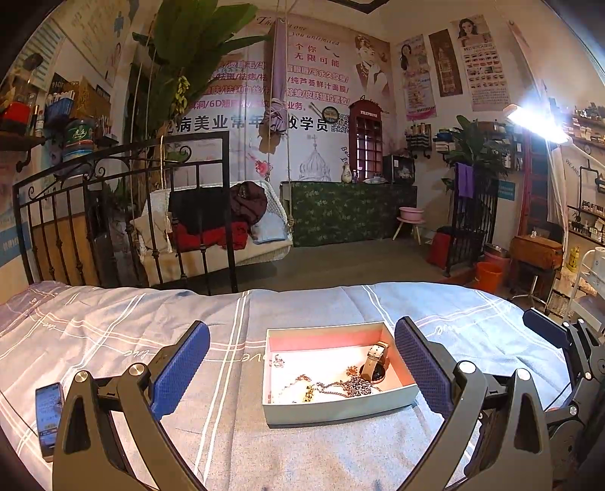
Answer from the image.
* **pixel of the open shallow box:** column 340, row 411
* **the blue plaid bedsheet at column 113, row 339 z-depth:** 346 mm.
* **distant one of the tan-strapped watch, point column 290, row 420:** The tan-strapped watch.
